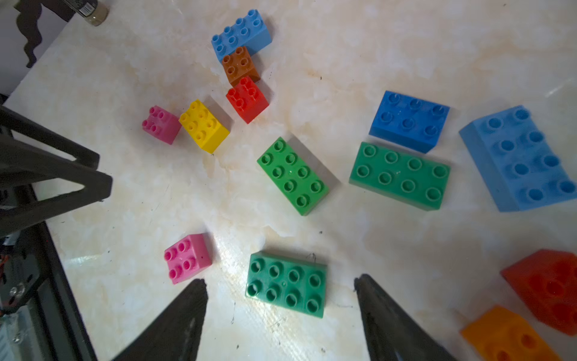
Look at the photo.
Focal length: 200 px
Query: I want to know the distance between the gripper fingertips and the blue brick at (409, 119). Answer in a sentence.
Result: Distance from the claw tips to the blue brick at (409, 119) is estimated at 153 mm.
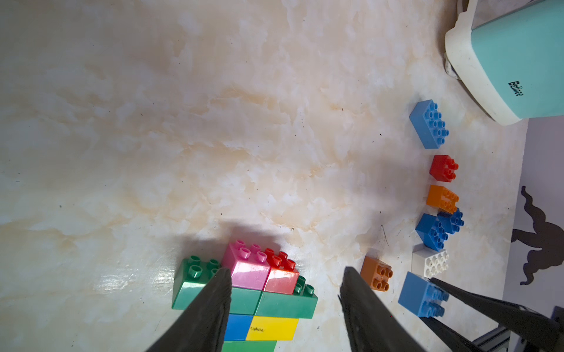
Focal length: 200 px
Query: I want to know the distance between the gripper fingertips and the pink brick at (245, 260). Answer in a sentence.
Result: Distance from the claw tips to the pink brick at (245, 260) is estimated at 69 mm.
